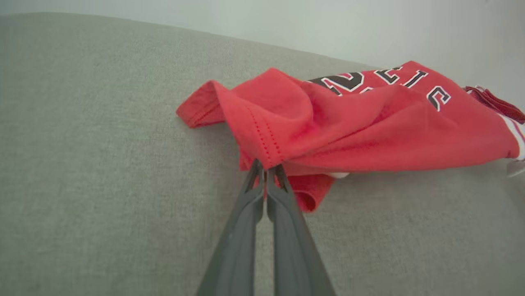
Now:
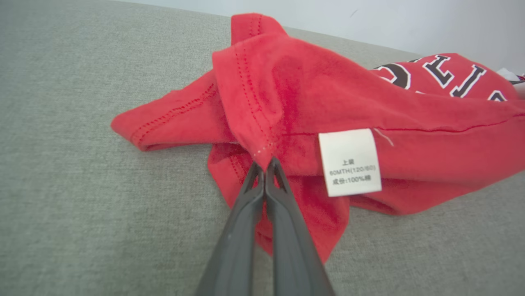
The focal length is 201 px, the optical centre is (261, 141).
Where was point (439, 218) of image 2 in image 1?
[391, 180]
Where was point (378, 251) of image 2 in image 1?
[345, 195]
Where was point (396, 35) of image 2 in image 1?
[373, 53]
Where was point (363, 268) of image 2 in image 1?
[335, 204]
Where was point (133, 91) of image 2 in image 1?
[174, 90]
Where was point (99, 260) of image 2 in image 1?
[167, 189]
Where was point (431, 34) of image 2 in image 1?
[403, 52]
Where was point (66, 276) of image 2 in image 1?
[146, 198]
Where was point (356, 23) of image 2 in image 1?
[339, 42]
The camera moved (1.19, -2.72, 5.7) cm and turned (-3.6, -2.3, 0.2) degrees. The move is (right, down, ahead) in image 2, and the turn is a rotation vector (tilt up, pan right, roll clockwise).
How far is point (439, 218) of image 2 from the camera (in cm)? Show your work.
Same point in image 1: (391, 180)
Lens distortion: too large to triangulate
Depth by eye ≈ 13.1 cm
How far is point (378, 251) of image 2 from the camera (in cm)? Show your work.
Same point in image 1: (345, 195)
Lens distortion: small
Without the rotation = (345, 195) rotated by (3.6, 2.3, -0.2) degrees = (353, 182)
Disparity in y = 182 − 251 = -69 px
Pixels from centre = 182 − 141 = 41 px
Depth = (focal length × move down − pixels from centre × move ahead) / disparity = (201 × (-2.72) − 41 × 5.7) / (-69) = (-546.72 − 233.7) / (-69) = -780.42 / (-69) = 11.3 cm
